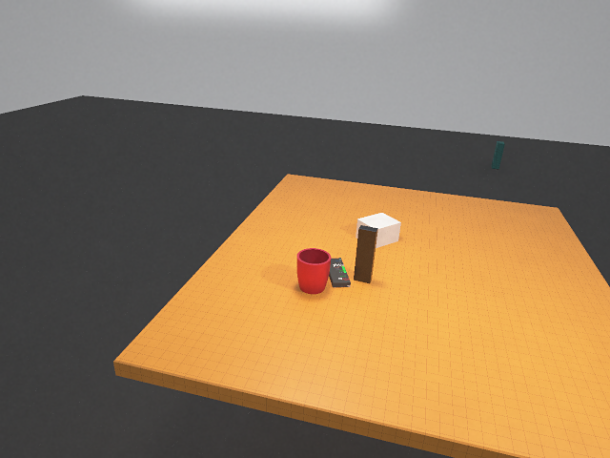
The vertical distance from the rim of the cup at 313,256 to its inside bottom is 2.4 inches.
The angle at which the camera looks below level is 26 degrees.
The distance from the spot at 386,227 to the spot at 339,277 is 7.6 inches.
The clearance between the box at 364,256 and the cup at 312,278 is 2.1 inches.
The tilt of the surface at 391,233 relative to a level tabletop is 90 degrees.
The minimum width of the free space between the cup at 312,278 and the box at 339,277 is 0.4 inches.
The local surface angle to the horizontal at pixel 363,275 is 90 degrees.
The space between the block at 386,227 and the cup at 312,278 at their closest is 7.0 inches.
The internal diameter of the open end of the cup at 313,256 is 2.1 inches.
